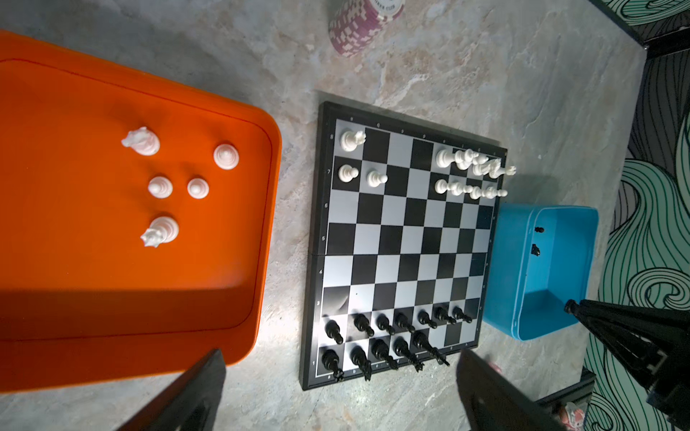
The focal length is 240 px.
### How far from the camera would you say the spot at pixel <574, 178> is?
18.0 inches

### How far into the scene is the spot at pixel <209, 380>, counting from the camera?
3.2 inches

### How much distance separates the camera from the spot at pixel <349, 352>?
11.0 inches

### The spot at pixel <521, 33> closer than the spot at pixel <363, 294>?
No

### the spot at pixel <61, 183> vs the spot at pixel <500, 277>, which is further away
The spot at pixel <500, 277>

